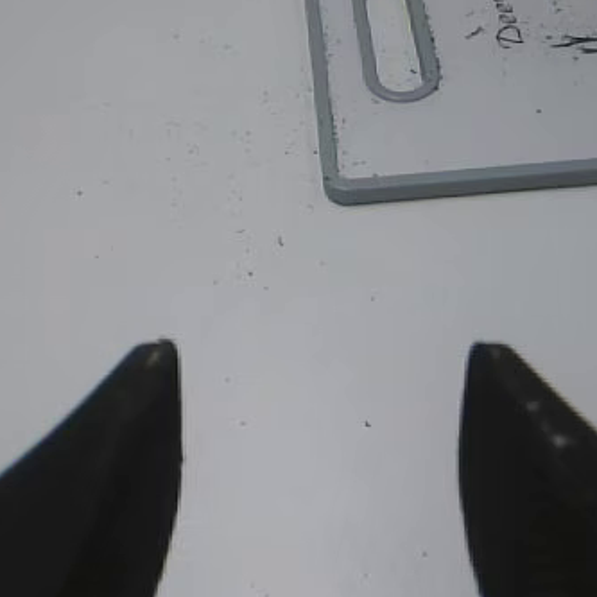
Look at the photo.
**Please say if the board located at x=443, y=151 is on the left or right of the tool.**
Right

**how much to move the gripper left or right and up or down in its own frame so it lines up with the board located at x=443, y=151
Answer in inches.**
Right: 2.5 inches, down: 2.7 inches

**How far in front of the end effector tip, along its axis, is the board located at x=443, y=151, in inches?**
12.1 inches

